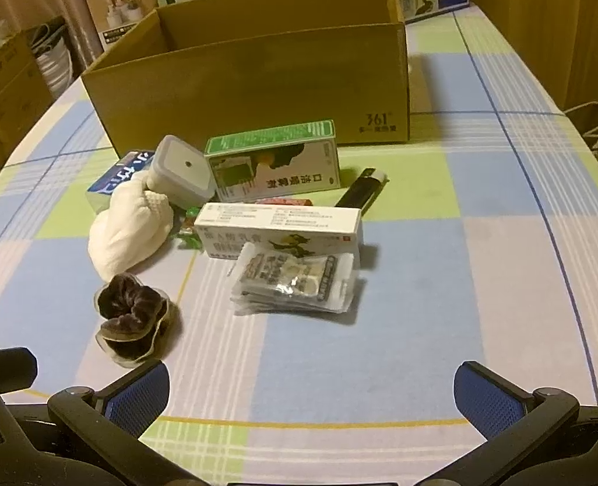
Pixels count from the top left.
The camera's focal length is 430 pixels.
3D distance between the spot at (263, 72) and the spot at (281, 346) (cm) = 25.1
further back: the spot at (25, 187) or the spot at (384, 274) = spot at (25, 187)
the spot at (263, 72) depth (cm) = 38.8
